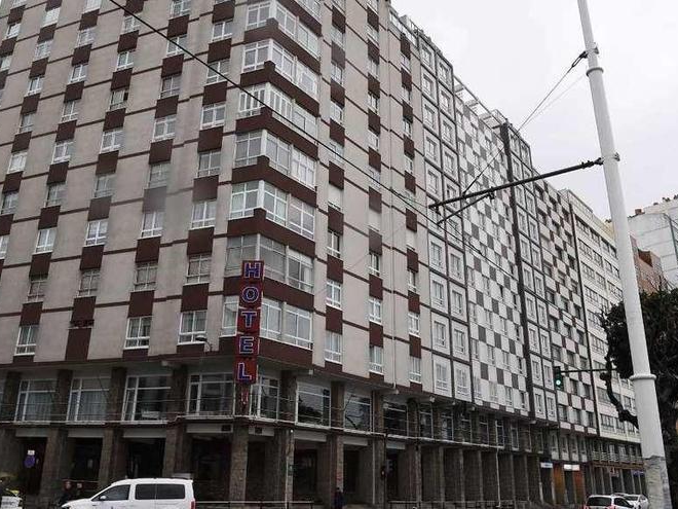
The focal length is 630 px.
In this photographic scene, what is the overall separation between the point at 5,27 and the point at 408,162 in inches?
1340

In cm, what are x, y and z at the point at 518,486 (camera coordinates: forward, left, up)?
(5615, -1586, -2056)

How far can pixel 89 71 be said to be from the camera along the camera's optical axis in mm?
42754

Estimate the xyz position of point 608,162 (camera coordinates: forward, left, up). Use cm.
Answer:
(1121, -475, 161)

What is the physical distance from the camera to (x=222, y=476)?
32664 millimetres

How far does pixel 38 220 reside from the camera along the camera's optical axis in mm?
39913

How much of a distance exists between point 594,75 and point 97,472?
34.1 meters

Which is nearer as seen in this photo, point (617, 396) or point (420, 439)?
point (420, 439)

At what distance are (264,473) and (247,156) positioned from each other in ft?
55.0

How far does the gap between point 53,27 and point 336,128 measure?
23739 mm

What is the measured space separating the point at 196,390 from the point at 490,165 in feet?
136

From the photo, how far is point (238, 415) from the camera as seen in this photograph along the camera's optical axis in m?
29.8

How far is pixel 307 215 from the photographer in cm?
3609

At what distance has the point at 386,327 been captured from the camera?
135 feet

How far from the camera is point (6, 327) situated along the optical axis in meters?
37.7

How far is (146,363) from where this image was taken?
33.4m

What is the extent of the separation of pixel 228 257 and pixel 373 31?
81.6ft

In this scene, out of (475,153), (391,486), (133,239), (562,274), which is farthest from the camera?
(562,274)

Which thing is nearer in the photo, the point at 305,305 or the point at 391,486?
the point at 305,305

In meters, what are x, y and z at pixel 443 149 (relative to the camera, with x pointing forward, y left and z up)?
(55.67, -9.17, 9.22)

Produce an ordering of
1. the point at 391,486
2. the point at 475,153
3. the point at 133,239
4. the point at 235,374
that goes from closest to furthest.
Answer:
the point at 235,374 → the point at 133,239 → the point at 391,486 → the point at 475,153

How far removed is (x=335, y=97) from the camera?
135 feet
